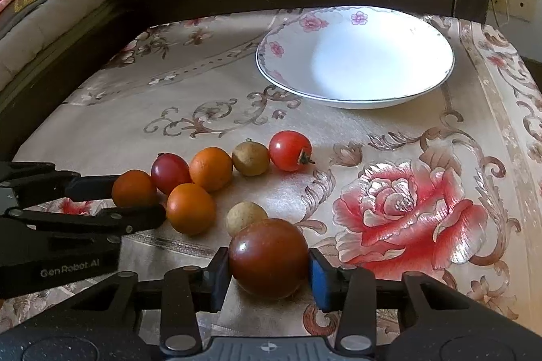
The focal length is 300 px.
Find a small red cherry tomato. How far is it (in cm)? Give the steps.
Location: (290, 148)
Edges: (287, 130), (294, 171)
Size in the image = sqrt((294 - 287)**2 + (171 - 130)**2) = 42 px
Actual size ~ 2.8 cm
Depth = focal length * actual size / size in the image = 300 * 2.8 / 42 = 20.0 cm
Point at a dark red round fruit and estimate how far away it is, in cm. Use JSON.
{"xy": [169, 172], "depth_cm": 20.5}
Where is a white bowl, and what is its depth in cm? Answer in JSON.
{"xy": [354, 57], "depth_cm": 27.7}
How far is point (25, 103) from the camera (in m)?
0.293
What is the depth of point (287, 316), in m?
0.153
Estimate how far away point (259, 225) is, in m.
0.132
